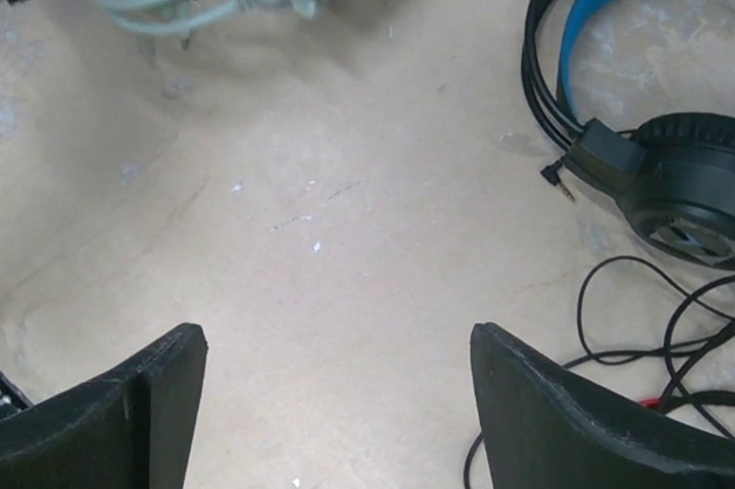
### What's the remaining forward stroke to the ear cup at (726,203)?
A: 19.7 centimeters
B: 8.4 centimeters
C: 12.9 centimeters
C

### Can you see if the ear cup at (726,203) is left of the fingertips?
A: No
B: Yes
A

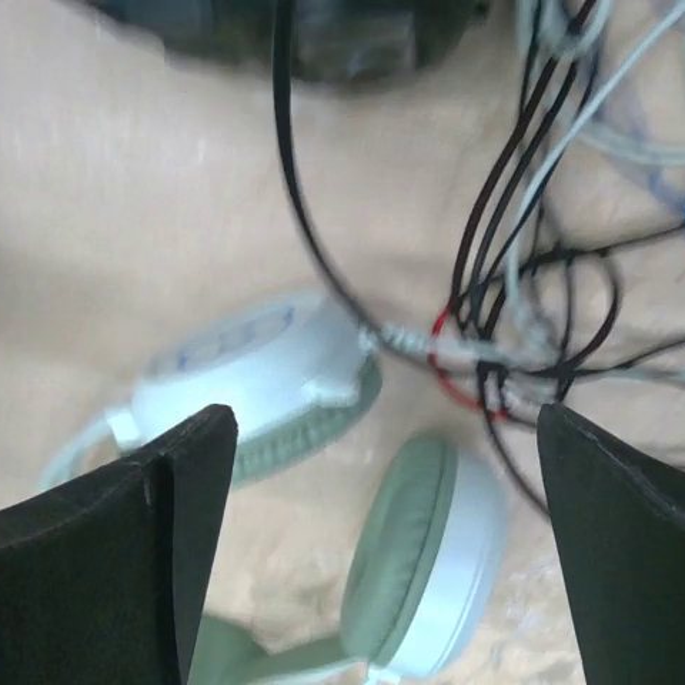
### What's the remaining forward stroke to the ear cup at (408,514), in cm?
2.6 centimeters

